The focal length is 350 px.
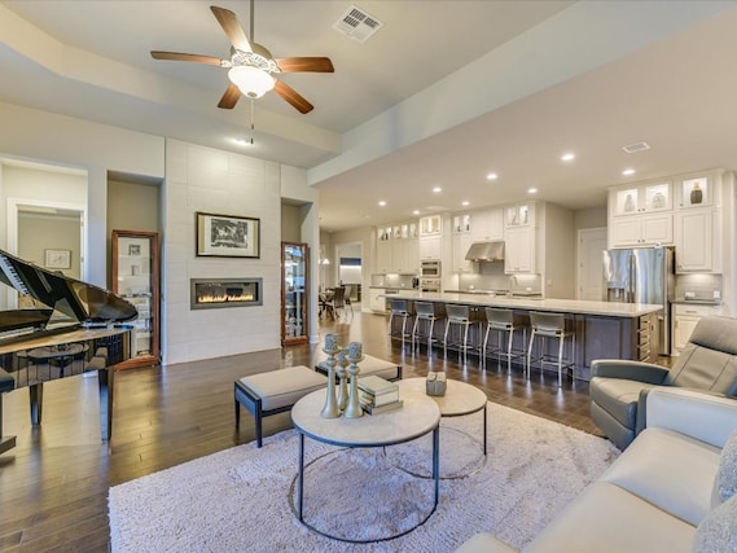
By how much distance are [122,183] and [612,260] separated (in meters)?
7.83

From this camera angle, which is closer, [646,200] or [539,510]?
[539,510]

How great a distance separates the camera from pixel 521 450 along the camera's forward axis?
2433mm

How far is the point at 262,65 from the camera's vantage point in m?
2.66

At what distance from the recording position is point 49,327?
3.07 meters

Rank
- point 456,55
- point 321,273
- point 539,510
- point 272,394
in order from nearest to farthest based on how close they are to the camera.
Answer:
point 539,510 < point 272,394 < point 456,55 < point 321,273

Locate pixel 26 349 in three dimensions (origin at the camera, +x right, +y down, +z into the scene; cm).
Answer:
(-208, 44, 222)

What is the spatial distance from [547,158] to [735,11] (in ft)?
8.85

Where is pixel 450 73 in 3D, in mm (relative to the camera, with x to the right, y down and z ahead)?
(844, -2092, 3602)

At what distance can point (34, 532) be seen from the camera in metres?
1.77

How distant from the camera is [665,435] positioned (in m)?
1.66

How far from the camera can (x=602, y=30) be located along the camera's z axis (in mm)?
2529

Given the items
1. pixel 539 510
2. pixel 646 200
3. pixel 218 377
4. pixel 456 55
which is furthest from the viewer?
pixel 646 200

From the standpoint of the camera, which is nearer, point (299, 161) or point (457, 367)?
point (457, 367)

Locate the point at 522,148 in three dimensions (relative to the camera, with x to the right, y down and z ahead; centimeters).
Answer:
(192, -159, 432)

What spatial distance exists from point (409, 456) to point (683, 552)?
162 centimetres

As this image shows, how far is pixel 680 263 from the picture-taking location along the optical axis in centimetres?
542

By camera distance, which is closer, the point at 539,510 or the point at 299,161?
the point at 539,510

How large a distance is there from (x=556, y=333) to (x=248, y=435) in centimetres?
346

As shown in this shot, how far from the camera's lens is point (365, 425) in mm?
1802

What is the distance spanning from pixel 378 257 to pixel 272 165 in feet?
19.9

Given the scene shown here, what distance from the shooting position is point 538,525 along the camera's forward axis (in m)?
1.70

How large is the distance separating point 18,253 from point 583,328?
8.79 meters
